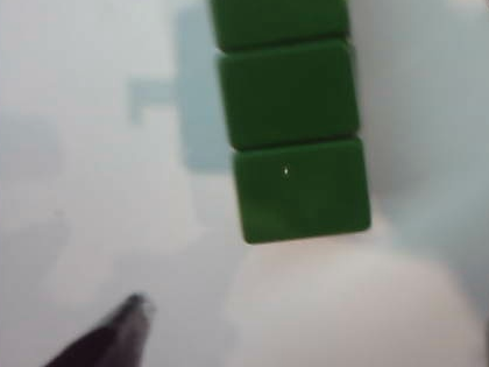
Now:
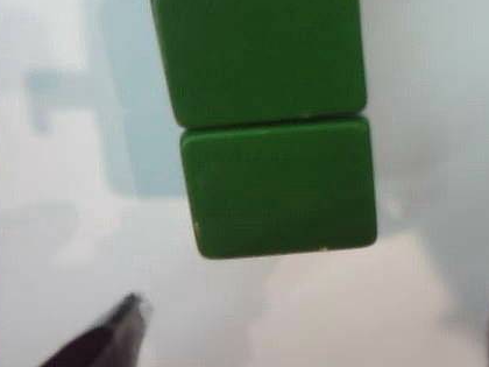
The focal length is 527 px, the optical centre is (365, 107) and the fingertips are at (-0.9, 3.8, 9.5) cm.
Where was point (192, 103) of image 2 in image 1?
[240, 132]
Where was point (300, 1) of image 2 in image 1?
[313, 62]
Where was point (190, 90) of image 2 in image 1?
[239, 123]
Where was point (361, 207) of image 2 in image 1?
[357, 202]
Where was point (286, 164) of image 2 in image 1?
[303, 173]
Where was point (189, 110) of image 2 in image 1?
[237, 136]
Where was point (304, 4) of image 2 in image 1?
[315, 63]
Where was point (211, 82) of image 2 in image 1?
[252, 117]
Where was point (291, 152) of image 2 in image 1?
[305, 163]
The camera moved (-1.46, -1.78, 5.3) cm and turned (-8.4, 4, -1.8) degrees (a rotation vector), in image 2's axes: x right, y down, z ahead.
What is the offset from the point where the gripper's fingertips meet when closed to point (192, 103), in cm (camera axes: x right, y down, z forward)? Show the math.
Same point in image 1: (240, 132)
Lens distortion: small
Corrected for the turn = (240, 132) rotated by (8.4, -4, 1.8) degrees = (200, 50)
Shift in y = 50 - 103 = -53 px
Pixels from centre = 50 - 107 = -57 px
Depth = (focal length * move down - pixels from centre * move ahead) / shift = (527 * (-1.78) - (-57) * 5.3) / (-53) = (-938.06 - (-302.1)) / (-53) = -635.96 / (-53) = 12.0 cm
Right of the camera = (x - centre x) * depth / focal length = (192 - 365) * 12.0 / 527 = -3.9 cm
Down from the camera = (y - centre y) * depth / focal length = (103 - 107) * 12.0 / 527 = -0.1 cm
Offset = (right, down, depth) - fingertips = (-3.9, -0.1, 12.0) - (-0.9, 3.8, 9.5) = (-3.0, -3.9, 2.5) cm
Between the fingers? no
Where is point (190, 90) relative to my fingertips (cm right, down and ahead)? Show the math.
Same point in image 1: (239, 123)
Lens distortion: small
Corrected for the turn = (239, 123) rotated by (8.4, -4, 1.8) degrees = (199, 40)
Shift in y = 40 - 90 = -50 px
Pixels from centre = 40 - 107 = -67 px
Depth = (focal length * move down - pixels from centre * move ahead) / shift = (527 * (-1.78) - (-67) * 5.3) / (-50) = (-938.06 - (-355.1)) / (-50) = -582.96 / (-50) = 11.7 cm
Right of the camera = (x - centre x) * depth / focal length = (190 - 365) * 11.7 / 527 = -3.9 cm
Down from the camera = (y - centre y) * depth / focal length = (90 - 107) * 11.7 / 527 = -0.4 cm
Offset = (right, down, depth) - fingertips = (-3.9, -0.4, 11.7) - (-0.9, 3.8, 9.5) = (-3.0, -4.2, 2.2) cm
Between the fingers? no
